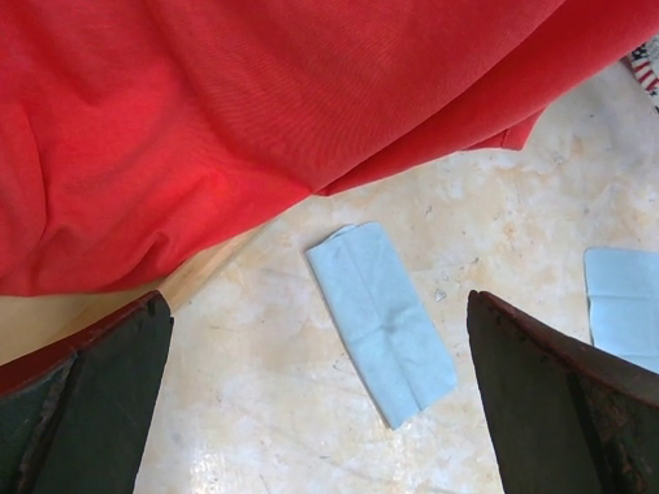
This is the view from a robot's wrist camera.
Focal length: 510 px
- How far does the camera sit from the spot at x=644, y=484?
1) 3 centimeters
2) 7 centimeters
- 2) 7 centimeters
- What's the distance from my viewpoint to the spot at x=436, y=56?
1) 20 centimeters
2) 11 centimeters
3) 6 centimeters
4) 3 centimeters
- 1) 20 centimeters
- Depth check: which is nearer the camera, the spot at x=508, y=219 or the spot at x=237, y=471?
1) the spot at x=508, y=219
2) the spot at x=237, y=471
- 2) the spot at x=237, y=471
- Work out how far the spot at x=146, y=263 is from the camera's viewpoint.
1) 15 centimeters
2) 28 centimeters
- 2) 28 centimeters
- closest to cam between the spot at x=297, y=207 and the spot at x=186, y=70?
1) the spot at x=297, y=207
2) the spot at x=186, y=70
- 2) the spot at x=186, y=70
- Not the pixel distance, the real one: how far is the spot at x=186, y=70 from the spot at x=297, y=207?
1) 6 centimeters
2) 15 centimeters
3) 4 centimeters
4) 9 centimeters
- 2) 15 centimeters
